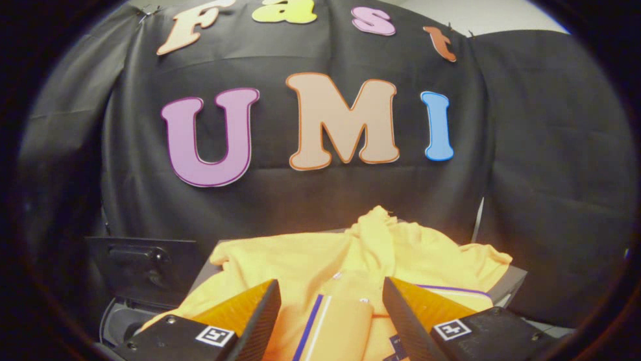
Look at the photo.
the surface at [488, 134] compared to the surface at [244, 212], nearer:
surface at [244, 212]
the surface at [231, 106] compared to the surface at [401, 253], nearer:
surface at [401, 253]
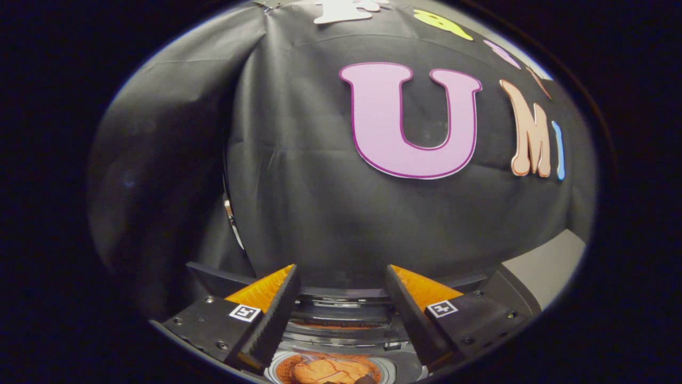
the surface at [429, 135] compared to the surface at [488, 234], nearer:
surface at [429, 135]
